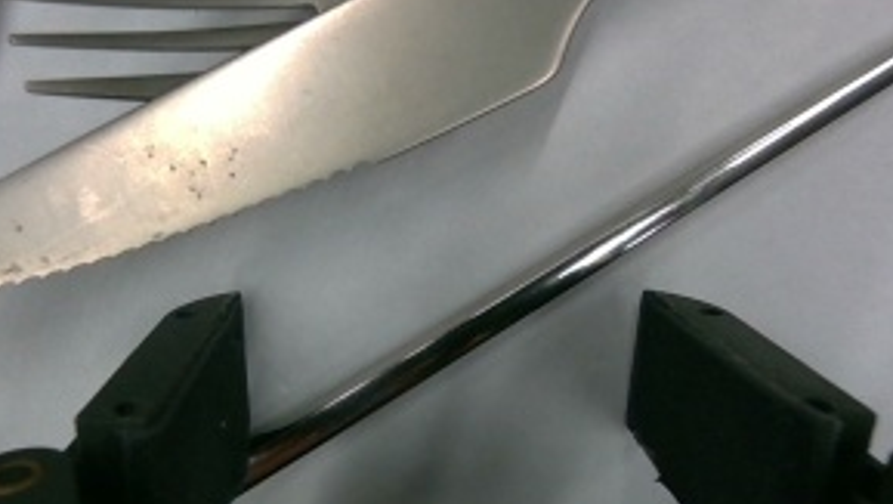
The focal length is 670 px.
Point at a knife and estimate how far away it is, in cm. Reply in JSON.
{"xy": [350, 91], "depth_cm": 8.2}
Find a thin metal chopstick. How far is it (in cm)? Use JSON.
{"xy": [276, 446], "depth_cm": 10.6}
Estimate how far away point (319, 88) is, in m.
0.08
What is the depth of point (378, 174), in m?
0.10
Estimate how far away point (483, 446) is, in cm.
10.6
